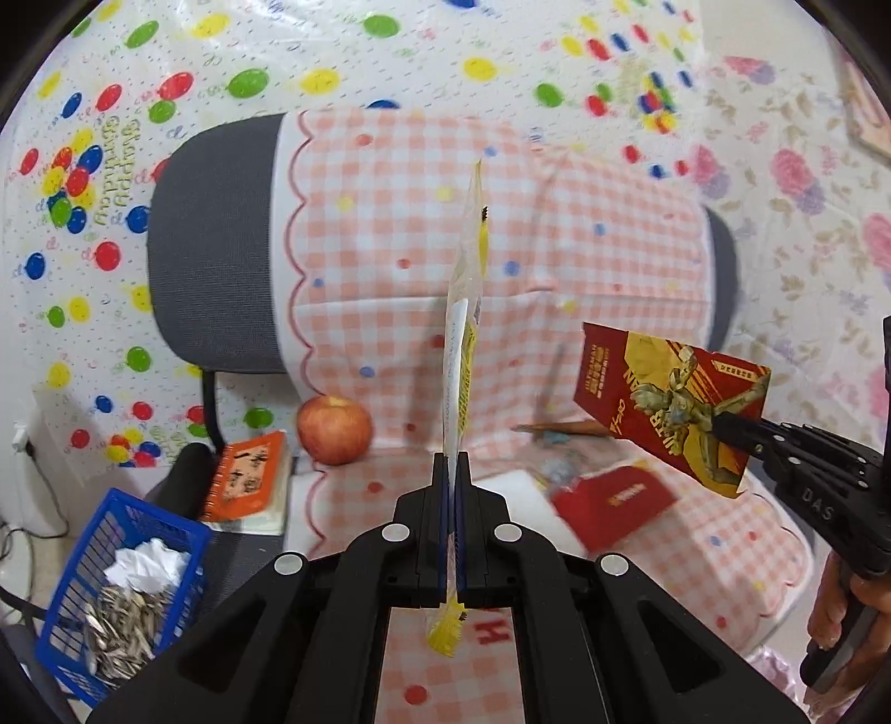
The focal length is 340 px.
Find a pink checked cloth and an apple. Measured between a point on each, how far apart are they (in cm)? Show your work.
Pink checked cloth: at (502, 250), depth: about 30.4 cm
Apple: at (333, 429), depth: about 31.5 cm
Offset in the image plane: about 23.3 cm
Depth offset = 31.5 - 30.4 = 1.1 cm
Distance = sqrt(offset in the image plane^2 + depth offset^2) = sqrt(23.3^2 + 1.1^2) = 23.3 cm
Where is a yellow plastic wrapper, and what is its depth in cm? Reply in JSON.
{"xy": [465, 345], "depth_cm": 12.1}
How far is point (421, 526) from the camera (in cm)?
8.4
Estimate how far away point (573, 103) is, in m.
0.40
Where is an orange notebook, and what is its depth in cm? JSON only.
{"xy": [251, 479], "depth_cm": 26.3}
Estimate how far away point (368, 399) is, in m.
0.37
